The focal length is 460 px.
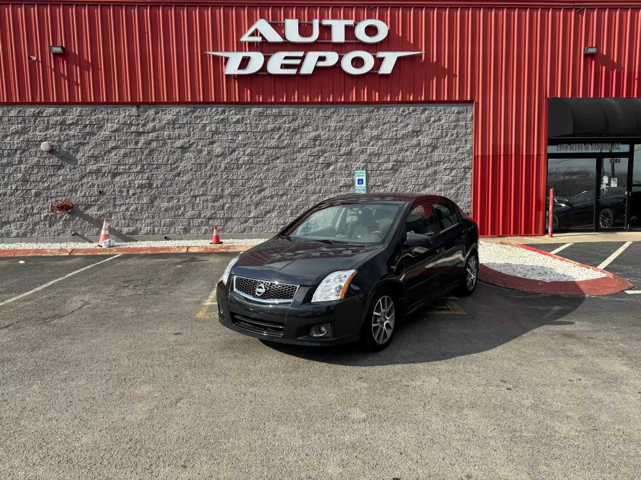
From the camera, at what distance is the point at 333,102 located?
41.4ft

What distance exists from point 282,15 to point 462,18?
4.86 metres

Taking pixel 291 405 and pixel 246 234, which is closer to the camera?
pixel 291 405

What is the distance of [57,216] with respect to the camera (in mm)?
12539

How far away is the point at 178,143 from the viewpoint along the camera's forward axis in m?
12.5

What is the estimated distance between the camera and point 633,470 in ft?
8.85

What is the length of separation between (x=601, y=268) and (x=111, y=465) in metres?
8.78

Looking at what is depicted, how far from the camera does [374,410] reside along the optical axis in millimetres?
3441

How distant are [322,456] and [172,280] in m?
5.79

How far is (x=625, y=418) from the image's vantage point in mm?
3301

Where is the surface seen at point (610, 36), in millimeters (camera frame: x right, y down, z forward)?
(7989, -5610, 12789)

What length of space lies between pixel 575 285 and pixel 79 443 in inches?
273

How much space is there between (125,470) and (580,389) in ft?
11.2

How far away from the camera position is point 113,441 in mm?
3045

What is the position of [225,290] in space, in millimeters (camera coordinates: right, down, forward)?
(-966, 508, 4695)

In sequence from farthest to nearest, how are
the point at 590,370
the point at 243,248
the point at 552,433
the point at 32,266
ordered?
the point at 243,248, the point at 32,266, the point at 590,370, the point at 552,433

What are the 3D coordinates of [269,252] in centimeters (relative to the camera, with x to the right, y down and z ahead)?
(-56, 13, 504)

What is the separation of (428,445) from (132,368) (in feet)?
8.96

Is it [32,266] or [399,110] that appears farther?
[399,110]

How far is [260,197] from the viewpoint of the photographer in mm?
12781

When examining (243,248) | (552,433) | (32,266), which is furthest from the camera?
(243,248)

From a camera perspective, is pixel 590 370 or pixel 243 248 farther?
pixel 243 248

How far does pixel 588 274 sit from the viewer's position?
7.84 metres
